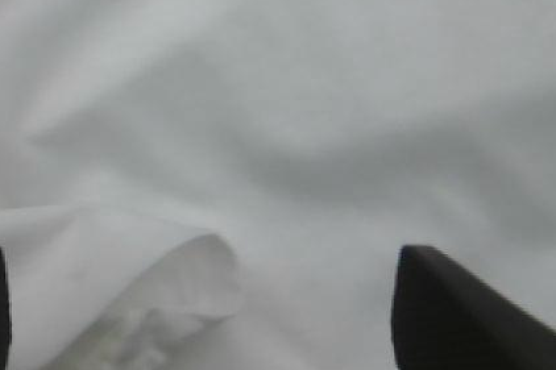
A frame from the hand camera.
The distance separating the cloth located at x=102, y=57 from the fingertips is 11.0 centimetres.
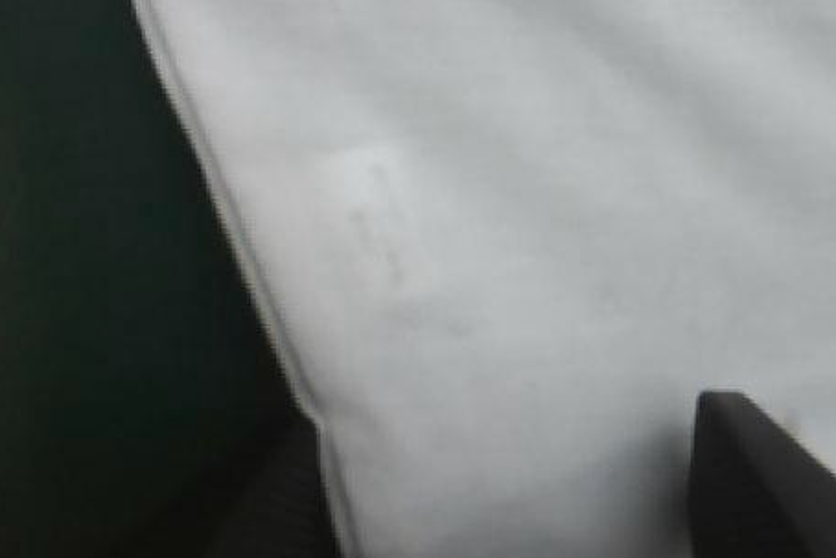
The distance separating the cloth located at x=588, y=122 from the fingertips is 4.5 centimetres.
